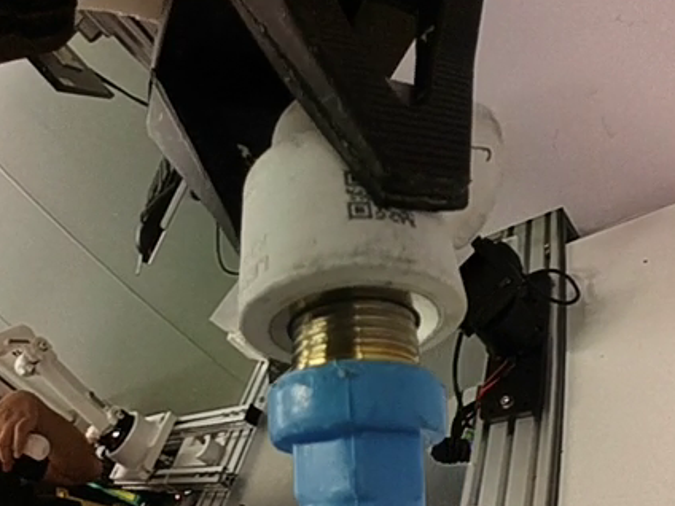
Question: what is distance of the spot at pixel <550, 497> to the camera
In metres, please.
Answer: Estimated at 0.427 m.

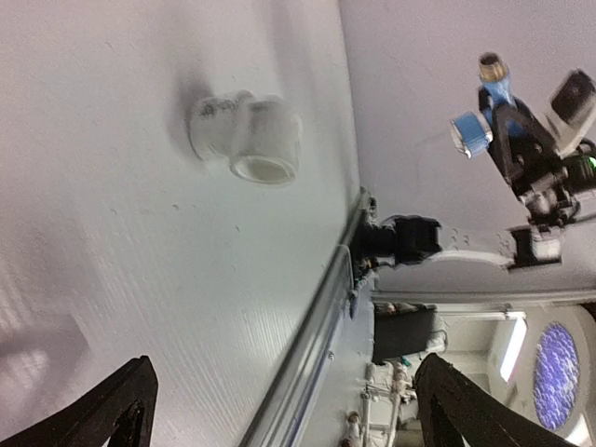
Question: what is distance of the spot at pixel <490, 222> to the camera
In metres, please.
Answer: Estimated at 0.675 m.

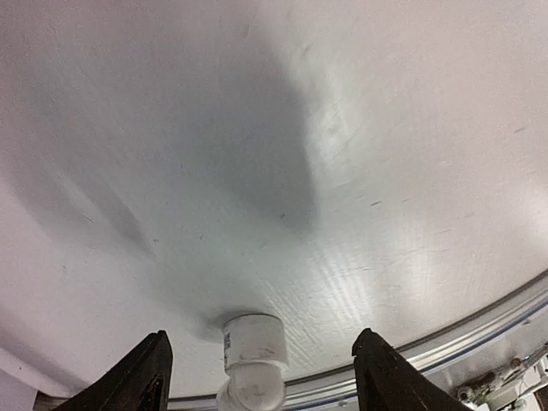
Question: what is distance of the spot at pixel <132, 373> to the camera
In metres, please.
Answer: Estimated at 0.065 m.

